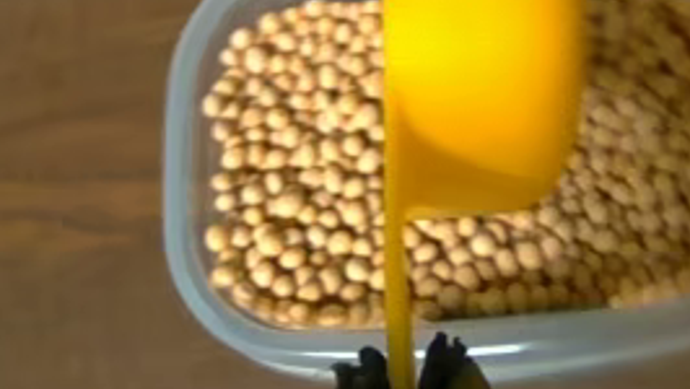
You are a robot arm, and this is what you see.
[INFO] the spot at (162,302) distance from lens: 30.3 cm
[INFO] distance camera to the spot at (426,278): 22.1 cm
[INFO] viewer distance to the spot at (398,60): 11.7 cm
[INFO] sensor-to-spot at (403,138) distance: 12.0 cm
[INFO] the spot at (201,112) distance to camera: 23.3 cm
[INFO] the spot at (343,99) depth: 23.9 cm
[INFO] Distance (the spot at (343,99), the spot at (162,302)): 11.1 cm
